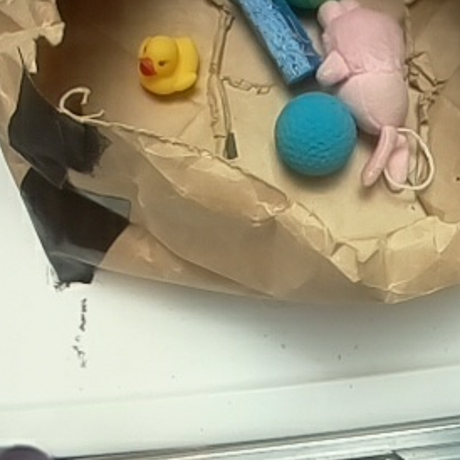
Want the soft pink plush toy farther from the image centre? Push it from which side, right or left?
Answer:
Left.
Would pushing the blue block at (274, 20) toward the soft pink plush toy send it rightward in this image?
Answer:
Yes.
